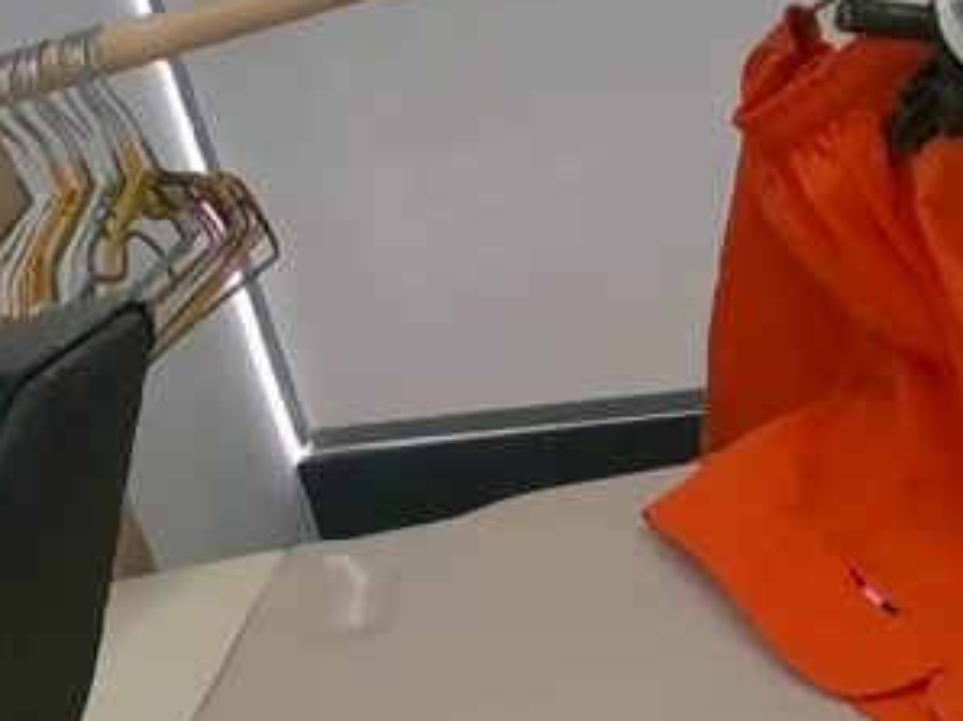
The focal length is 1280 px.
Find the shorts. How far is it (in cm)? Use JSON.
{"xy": [880, 373], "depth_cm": 65.2}
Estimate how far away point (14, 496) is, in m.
0.075
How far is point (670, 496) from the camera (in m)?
0.646
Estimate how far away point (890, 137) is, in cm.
54.8
